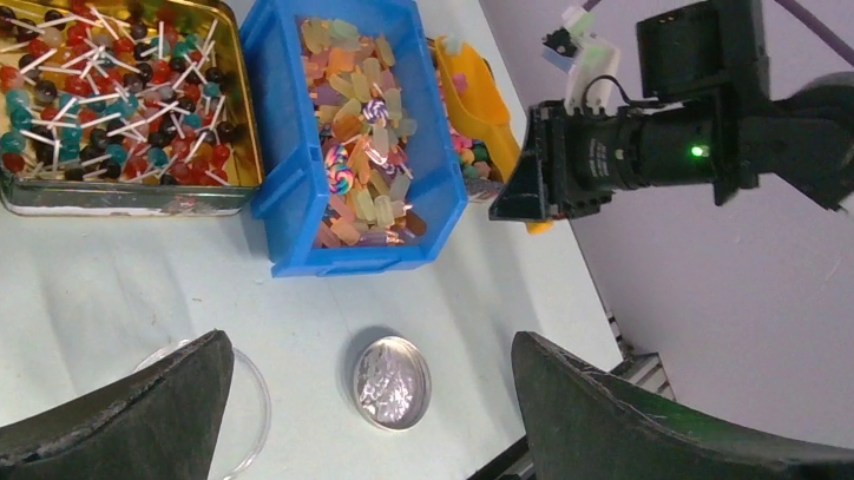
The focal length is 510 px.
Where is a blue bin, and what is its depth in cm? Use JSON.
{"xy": [289, 201], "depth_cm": 39.4}
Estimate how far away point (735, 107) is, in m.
0.324
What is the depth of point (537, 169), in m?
0.437
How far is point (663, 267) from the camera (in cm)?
73.8
